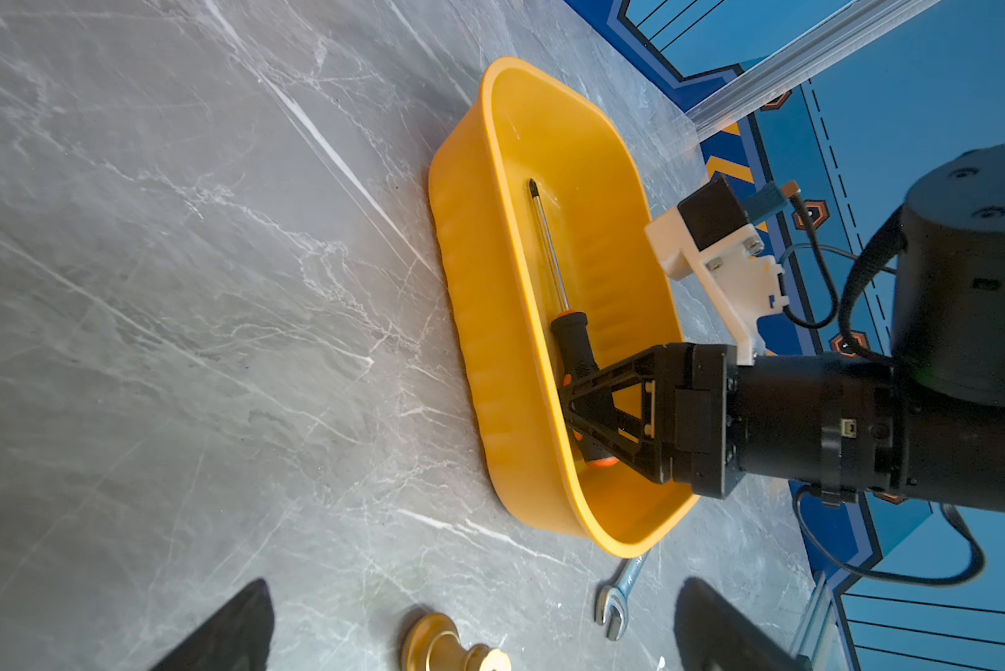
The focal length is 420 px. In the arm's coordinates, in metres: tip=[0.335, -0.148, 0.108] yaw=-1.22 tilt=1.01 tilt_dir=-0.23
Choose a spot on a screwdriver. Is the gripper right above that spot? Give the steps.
Screwdriver: at (573, 342)
Spot straight below the gripper: (313, 570)
Error right in the picture ≈ 0.157 m
Error up in the picture ≈ 0.125 m
Picture right, in the arm's axes = (cos(yaw), sin(yaw)) = (cos(-1.22), sin(-1.22)) = (0.344, -0.939)
Picture up, in the arm's axes = (-sin(yaw), cos(yaw)) = (0.939, 0.344)
Move = error right × picture right + error up × picture up = 0.157 × (0.344, -0.939) + 0.125 × (0.939, 0.344) = (0.171, -0.104) m
Goal = tip + move = (0.335, -0.148) + (0.171, -0.104) = (0.506, -0.252) m
Length of the move = √(0.171² + (-0.104)²) = 0.200 m
Lined up (within 0.02 m)? 0.200 ≥ 0.02, so no
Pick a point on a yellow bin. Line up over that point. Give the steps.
Yellow bin: at (477, 290)
Spot straight below the gripper: (313, 570)
Error right in the picture ≈ 0.056 m
Error up in the picture ≈ 0.120 m
Picture right, in the arm's axes = (cos(yaw), sin(yaw)) = (cos(-1.22), sin(-1.22)) = (0.344, -0.939)
Picture up, in the arm's axes = (-sin(yaw), cos(yaw)) = (0.939, 0.344)
Move = error right × picture right + error up × picture up = 0.056 × (0.344, -0.939) + 0.120 × (0.939, 0.344) = (0.132, -0.011) m
Goal = tip + move = (0.335, -0.148) + (0.132, -0.011) = (0.467, -0.159) m
Length of the move = √(0.132² + (-0.011)²) = 0.132 m
Lined up before the move (within 0.02 m)? 0.132 ≥ 0.02, so no
